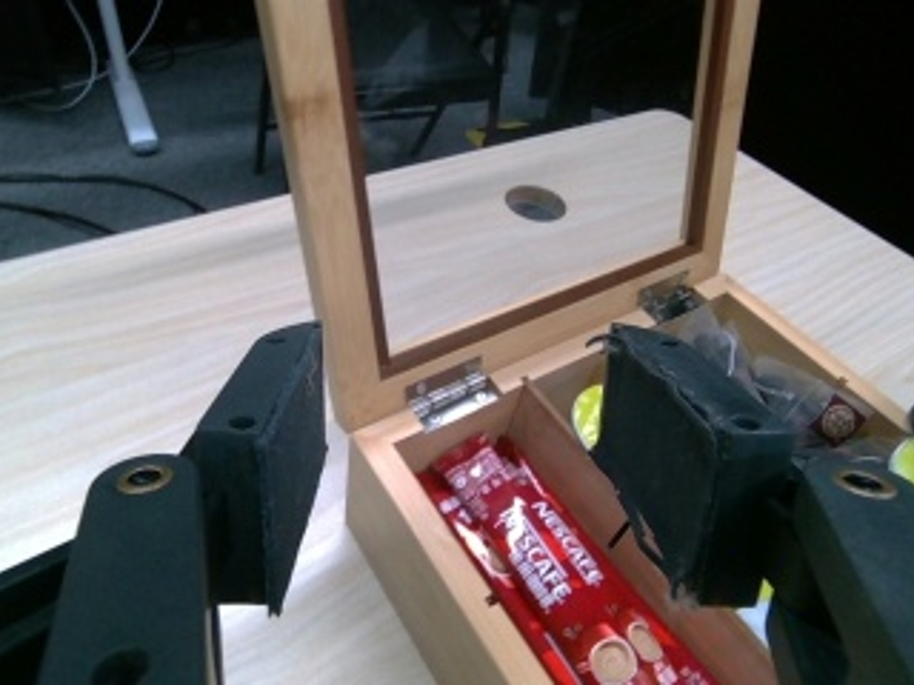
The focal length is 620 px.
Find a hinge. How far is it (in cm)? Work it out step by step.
Position in the image: (458, 392)
Opposite edges: (440, 371), (462, 414)
Apparent size = √((462 - 440)² + (414 - 371)²) = 48 px
True size ≈ 2.0 cm
Depth = focal length · true size / apparent size = 620 · 2.0 / 48 = 25.8 cm
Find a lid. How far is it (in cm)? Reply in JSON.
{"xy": [438, 295], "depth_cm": 24.8}
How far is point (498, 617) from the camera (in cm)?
19.8
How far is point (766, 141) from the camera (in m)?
1.088
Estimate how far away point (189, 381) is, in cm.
34.1
